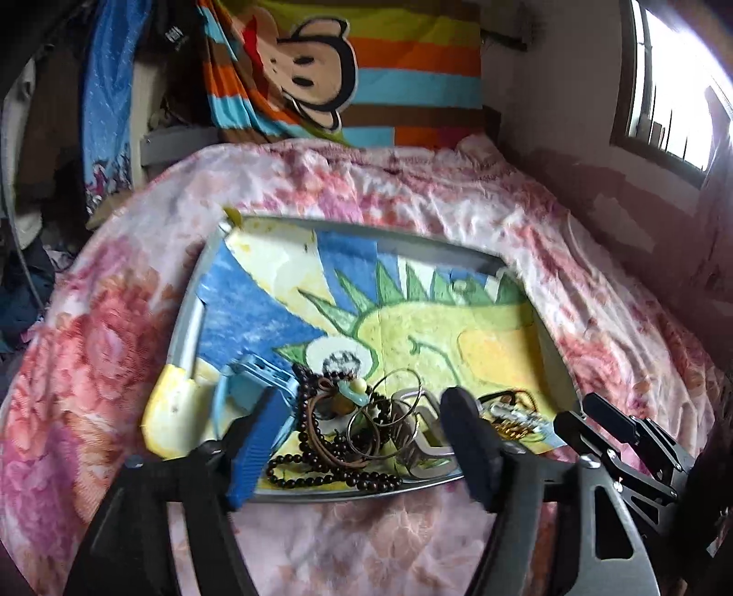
**Question:** Where in the image do you see the striped monkey cloth, and how far from the camera (in millimetres)? If it isn't there, say none.
**Answer:** <367, 83>, 1048 mm

**Question:** Locate a grey tray and estimate the distance from the camera (millimetres). If it isn't there, say none.
**Answer:** <412, 239>, 318 mm

